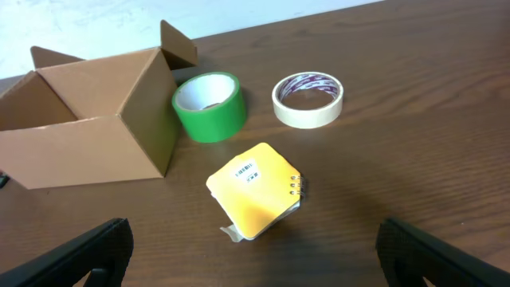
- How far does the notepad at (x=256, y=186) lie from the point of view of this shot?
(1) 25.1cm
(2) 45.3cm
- 1
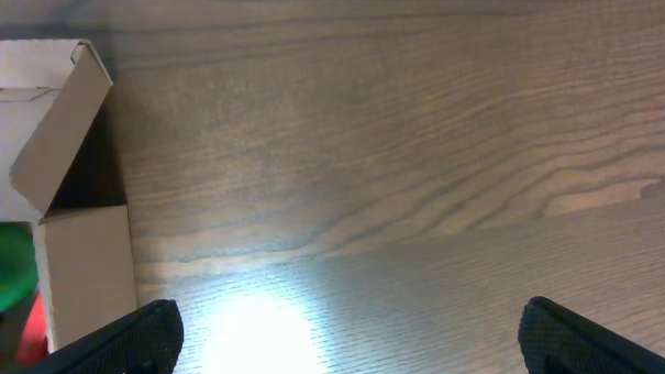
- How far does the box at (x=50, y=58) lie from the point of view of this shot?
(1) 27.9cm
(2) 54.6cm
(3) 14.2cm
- 1
